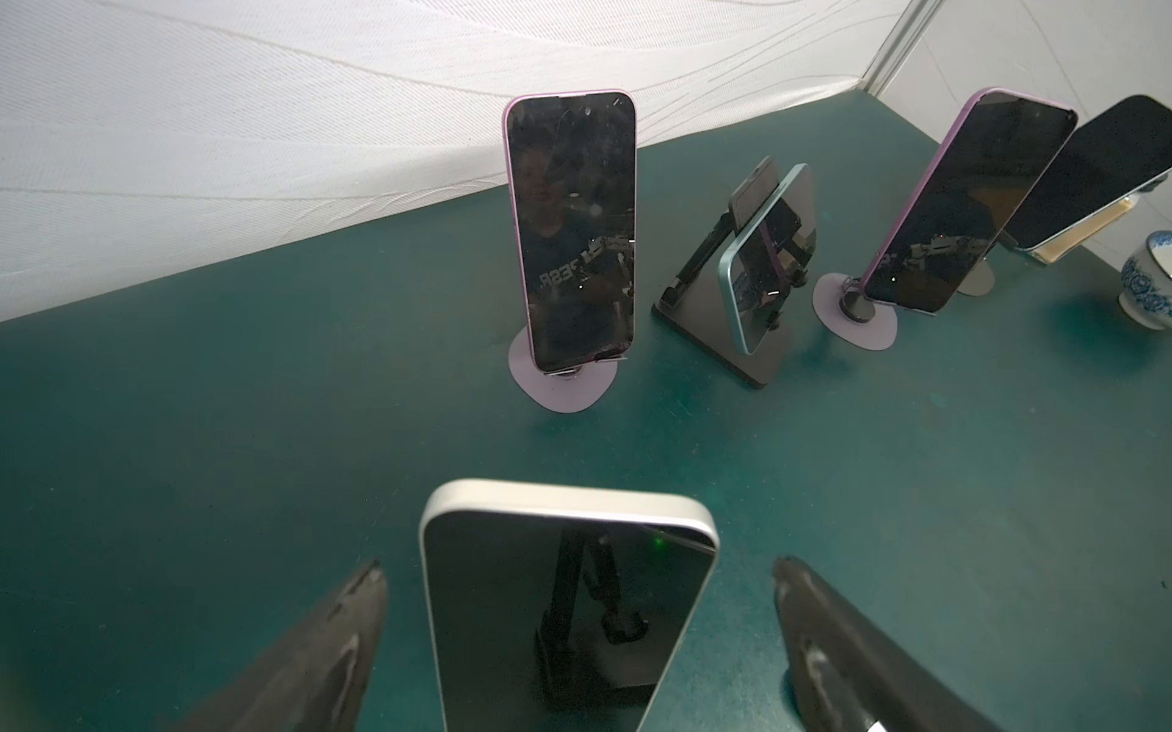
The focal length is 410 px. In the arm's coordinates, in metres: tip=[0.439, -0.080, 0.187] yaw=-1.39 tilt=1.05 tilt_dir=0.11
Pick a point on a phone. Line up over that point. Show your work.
Phone: at (564, 620)
Spot straight below the gripper: (572, 593)
Offset right in the picture ≈ 0.000 m
Offset up in the picture ≈ -0.005 m
Picture right, in the arm's axes = (cos(yaw), sin(yaw)) = (cos(-1.39), sin(-1.39)) = (0.180, -0.984)
Picture up, in the arm's axes = (-sin(yaw), cos(yaw)) = (0.984, 0.180)
Move = offset right × picture right + offset up × picture up = 0.000 × (0.180, -0.984) + (-0.005) × (0.984, 0.180) = (-0.005, -0.001) m
Goal = tip + move = (0.439, -0.080) + (-0.005, -0.001) = (0.434, -0.081) m
Distance to move = √((-0.005)² + (-0.001)²) = 0.005 m
Already lined up (within 0.02 m)? 0.005 < 0.02, so yes
